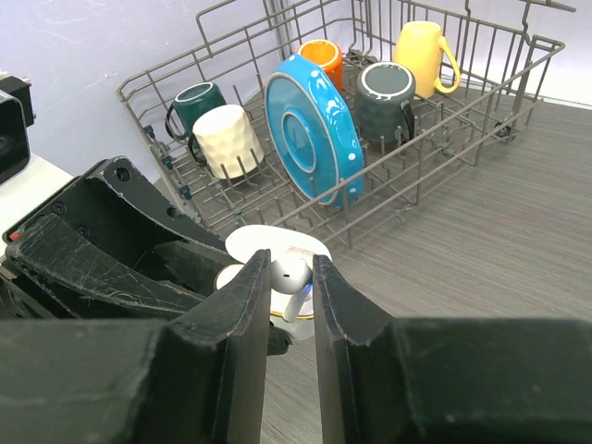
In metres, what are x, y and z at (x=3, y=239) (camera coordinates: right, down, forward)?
(-0.126, 0.007, 0.153)

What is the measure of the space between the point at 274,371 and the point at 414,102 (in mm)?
489

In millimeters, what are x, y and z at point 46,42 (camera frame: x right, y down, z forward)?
(-360, -258, 515)

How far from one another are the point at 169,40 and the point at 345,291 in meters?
0.70

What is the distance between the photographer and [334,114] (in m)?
0.36

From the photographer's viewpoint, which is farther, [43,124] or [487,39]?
[487,39]

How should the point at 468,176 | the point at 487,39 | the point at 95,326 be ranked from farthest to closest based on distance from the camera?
the point at 487,39
the point at 468,176
the point at 95,326

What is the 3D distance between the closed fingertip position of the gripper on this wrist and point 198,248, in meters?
0.06

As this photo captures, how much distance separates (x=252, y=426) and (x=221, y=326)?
1.94 inches

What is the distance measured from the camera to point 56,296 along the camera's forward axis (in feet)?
0.51

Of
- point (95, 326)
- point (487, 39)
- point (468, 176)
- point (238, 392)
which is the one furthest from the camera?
point (487, 39)

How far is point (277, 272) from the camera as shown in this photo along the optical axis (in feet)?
0.50

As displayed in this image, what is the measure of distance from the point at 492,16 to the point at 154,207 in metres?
0.67

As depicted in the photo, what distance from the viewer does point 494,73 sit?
0.66 m

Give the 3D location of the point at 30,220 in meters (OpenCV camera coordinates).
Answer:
(-0.115, 0.000, 0.153)

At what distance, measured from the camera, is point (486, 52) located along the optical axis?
25.12 inches

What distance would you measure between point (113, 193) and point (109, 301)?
0.06m

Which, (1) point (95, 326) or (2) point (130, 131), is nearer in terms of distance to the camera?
(1) point (95, 326)

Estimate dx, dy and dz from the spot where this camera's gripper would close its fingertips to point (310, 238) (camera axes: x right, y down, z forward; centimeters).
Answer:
(0.9, -1.0, 2.7)

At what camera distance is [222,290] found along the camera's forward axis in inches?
4.04

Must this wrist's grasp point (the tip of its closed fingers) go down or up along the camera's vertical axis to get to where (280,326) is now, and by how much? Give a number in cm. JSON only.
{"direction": "down", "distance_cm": 3.0}

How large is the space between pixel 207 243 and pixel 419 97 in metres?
0.50

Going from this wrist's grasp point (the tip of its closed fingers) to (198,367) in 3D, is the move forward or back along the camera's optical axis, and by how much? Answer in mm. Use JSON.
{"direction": "back", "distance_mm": 100}

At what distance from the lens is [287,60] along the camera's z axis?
1.332 ft

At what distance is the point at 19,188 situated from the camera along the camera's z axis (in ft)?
0.55

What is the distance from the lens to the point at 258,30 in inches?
31.57
